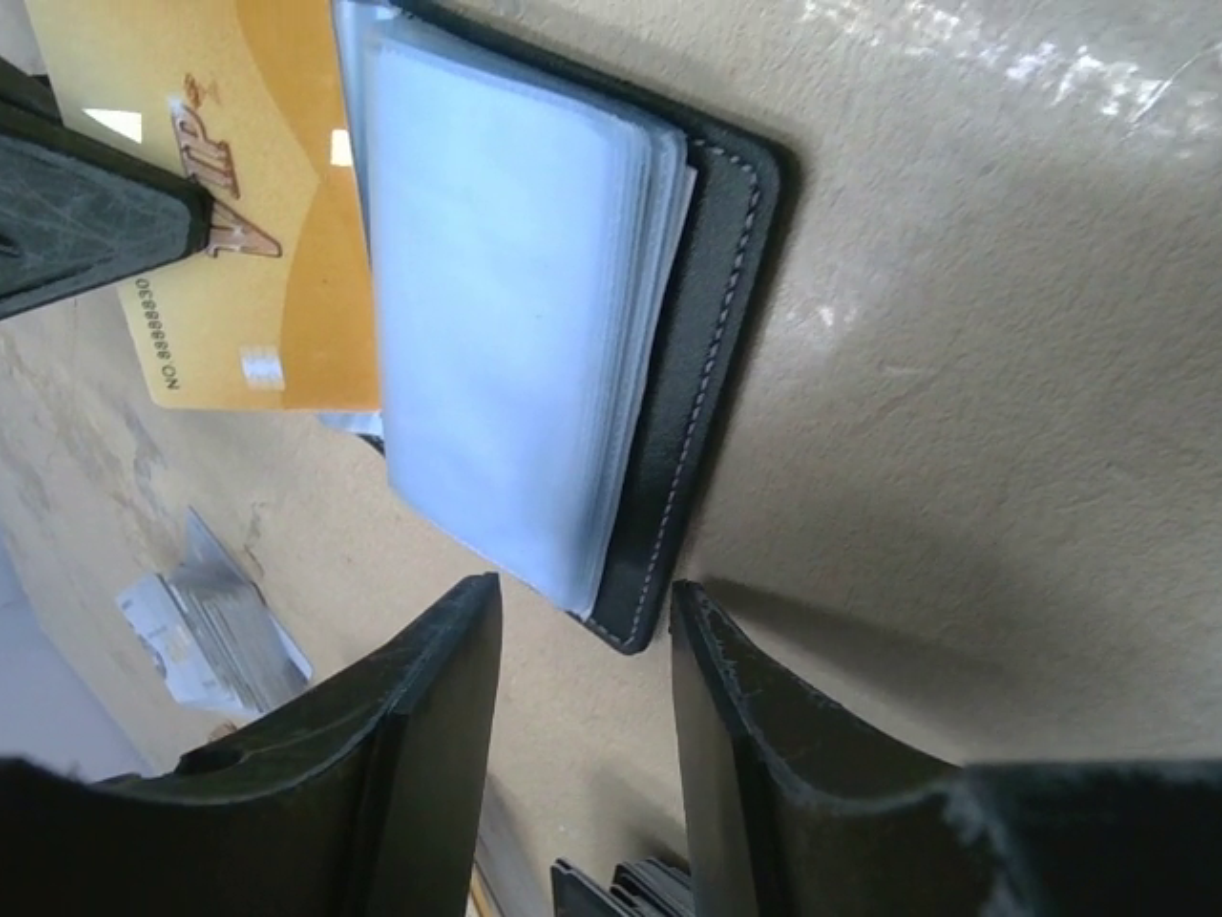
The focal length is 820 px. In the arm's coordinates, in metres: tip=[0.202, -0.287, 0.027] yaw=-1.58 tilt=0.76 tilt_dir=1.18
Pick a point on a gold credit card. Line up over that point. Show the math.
Gold credit card: at (195, 81)
Where the gripper would land: (619, 574)
Offset right in the picture: about -0.088 m
Offset up in the picture: about 0.077 m
Picture right, in the arm's axes = (cos(yaw), sin(yaw)) = (cos(-1.58), sin(-1.58)) = (-0.009, -1.000)
Picture up, in the arm's axes = (-sin(yaw), cos(yaw)) = (1.000, -0.009)
Move = offset right * picture right + offset up * picture up = -0.088 * (-0.009, -1.000) + 0.077 * (1.000, -0.009) = (0.078, 0.087) m
Goal = tip + move = (0.202, -0.287) + (0.078, 0.087) = (0.280, -0.200) m
Length of the move = sqrt(0.078^2 + 0.087^2) = 0.117 m
Lined up before the move (within 0.02 m)? 0.117 >= 0.02, so no
